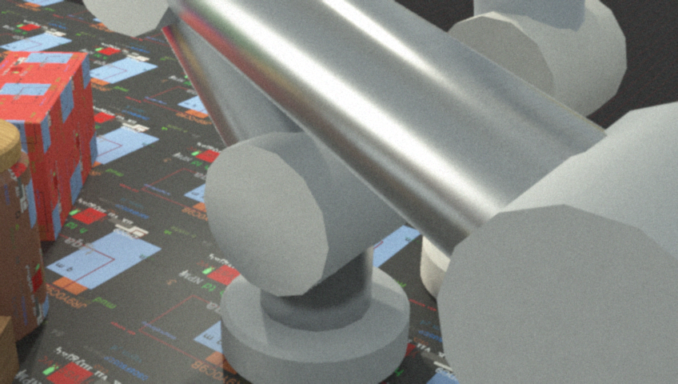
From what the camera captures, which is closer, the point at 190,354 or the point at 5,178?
the point at 5,178

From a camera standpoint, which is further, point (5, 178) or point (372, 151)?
point (5, 178)

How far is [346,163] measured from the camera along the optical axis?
1.306 feet

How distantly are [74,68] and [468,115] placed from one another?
0.540 m

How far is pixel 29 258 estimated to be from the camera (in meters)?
0.603

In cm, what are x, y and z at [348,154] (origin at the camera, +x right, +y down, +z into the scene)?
(0.4, -1.6, 38.8)

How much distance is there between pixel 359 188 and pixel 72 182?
1.142ft

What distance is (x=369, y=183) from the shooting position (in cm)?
38.4

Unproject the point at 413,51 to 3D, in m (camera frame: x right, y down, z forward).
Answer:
(0.030, -0.056, 0.372)

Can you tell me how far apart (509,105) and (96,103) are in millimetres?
738

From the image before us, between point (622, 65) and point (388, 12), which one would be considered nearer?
point (388, 12)

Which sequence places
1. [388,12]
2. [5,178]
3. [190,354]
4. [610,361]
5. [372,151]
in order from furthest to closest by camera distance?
[190,354], [5,178], [388,12], [372,151], [610,361]

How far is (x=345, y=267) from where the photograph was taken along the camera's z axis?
1.853ft

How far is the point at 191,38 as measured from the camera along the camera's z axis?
544mm

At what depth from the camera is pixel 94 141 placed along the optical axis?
865mm

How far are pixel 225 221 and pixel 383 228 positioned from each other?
0.097 meters

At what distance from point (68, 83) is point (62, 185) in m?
0.085

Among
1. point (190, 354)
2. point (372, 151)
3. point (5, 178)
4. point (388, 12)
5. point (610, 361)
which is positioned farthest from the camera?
point (190, 354)

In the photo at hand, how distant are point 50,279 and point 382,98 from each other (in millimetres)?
410

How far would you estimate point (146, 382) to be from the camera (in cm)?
58.6

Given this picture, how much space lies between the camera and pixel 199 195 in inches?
32.03

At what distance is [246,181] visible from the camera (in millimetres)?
535

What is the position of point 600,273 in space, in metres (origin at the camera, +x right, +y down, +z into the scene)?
(0.073, 0.023, 0.259)
